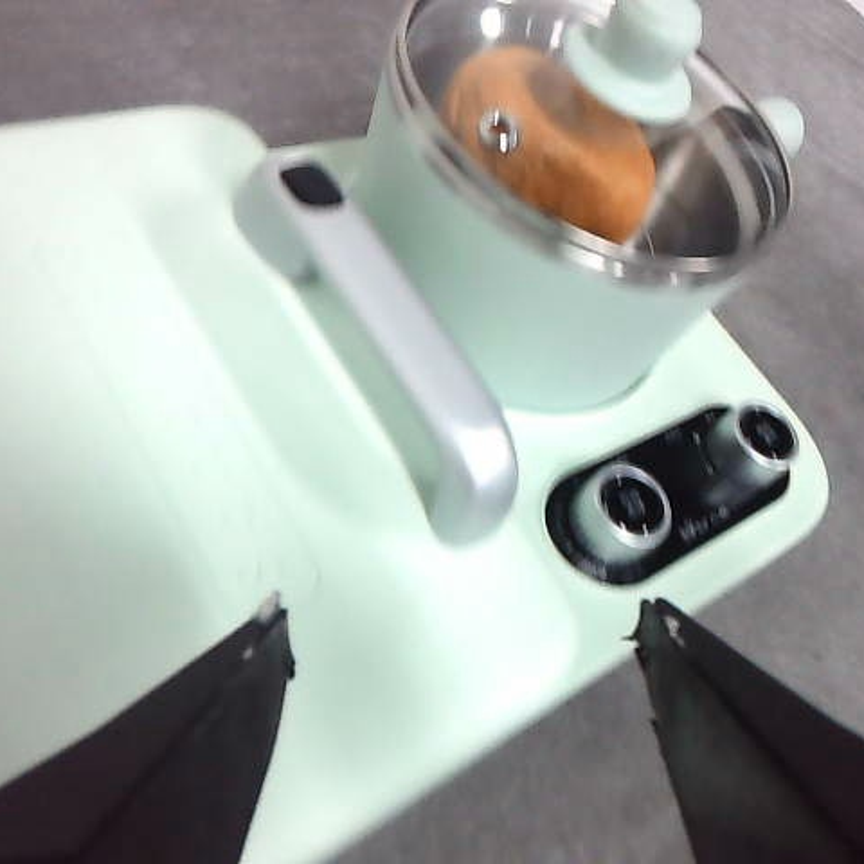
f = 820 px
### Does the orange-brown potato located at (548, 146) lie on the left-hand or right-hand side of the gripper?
right

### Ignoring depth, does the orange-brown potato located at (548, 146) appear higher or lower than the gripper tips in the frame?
higher

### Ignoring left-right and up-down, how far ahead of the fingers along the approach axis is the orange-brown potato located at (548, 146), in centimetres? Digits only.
20.9

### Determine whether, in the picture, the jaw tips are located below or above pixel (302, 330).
below

